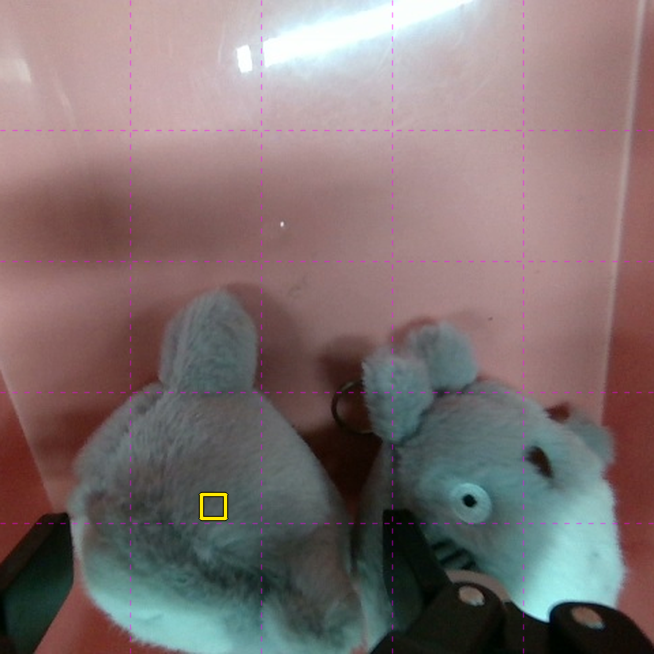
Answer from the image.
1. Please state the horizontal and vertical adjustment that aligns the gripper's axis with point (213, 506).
left: 0.2 cm / up: 1.8 cm
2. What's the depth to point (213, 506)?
13.4 cm
